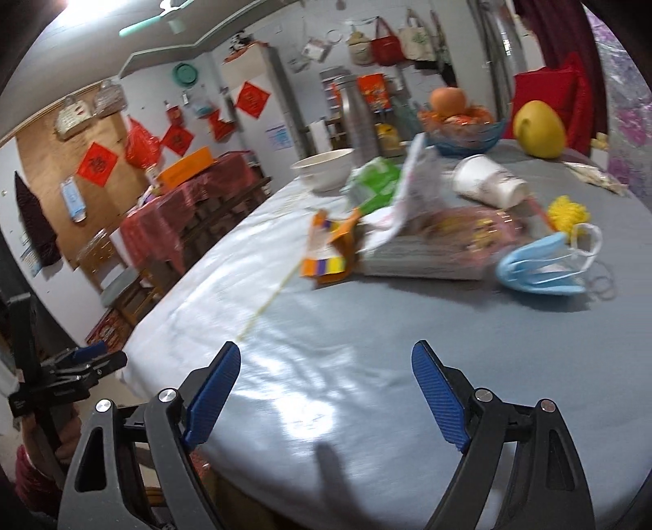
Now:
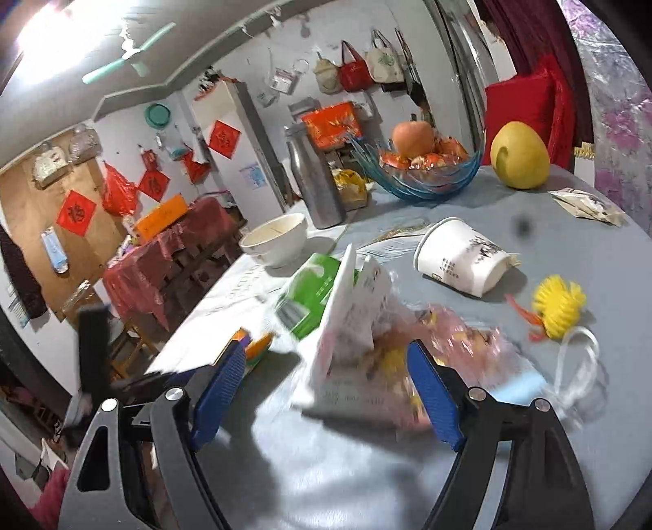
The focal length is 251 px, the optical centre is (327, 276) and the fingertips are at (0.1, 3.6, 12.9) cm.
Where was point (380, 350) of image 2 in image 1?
[434, 225]
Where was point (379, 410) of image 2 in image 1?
[441, 259]
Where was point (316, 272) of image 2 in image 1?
[380, 168]
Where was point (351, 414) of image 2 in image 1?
[417, 263]
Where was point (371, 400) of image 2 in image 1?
[433, 253]
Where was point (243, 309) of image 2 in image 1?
[292, 217]
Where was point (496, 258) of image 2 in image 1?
[518, 181]
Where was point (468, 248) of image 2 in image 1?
[495, 172]
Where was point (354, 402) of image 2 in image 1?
[419, 253]
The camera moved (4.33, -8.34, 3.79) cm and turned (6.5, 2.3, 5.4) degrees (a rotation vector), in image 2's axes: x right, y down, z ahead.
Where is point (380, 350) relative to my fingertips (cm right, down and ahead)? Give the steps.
Match in image 1: (434, 225)
Lens distortion: too large to triangulate
Estimated depth ≈ 16.8 cm
Right of the camera ≈ 3.7 cm
Down from the camera ≈ 5.2 cm
From the fingertips = (right, down, depth) − fingertips = (3.7, 5.2, 16.8) − (0.1, 3.6, 12.9) = (3.6, 1.6, 3.9) cm
Between the fingers? no
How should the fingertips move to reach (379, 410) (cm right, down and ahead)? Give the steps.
Match in image 1: (441, 259)
Lens distortion: too large to triangulate
Estimated depth ≈ 13.5 cm
Right of the camera ≈ 3.2 cm
Down from the camera ≈ 8.2 cm
From the fingertips = (right, down, depth) − fingertips = (3.2, 8.2, 13.5) − (0.1, 3.6, 12.9) = (3.1, 4.6, 0.6) cm
Between the fingers? no
